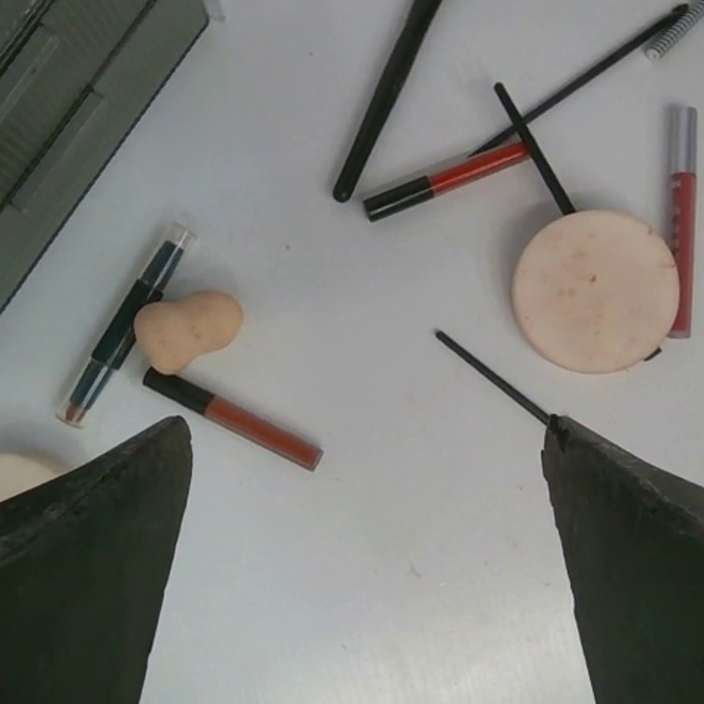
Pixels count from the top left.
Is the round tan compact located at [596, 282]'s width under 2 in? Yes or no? No.
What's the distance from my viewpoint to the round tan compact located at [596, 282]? 33.5 cm.
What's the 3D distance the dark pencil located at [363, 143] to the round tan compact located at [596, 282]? 14.9 cm.
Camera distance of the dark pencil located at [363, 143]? 35.4 cm.
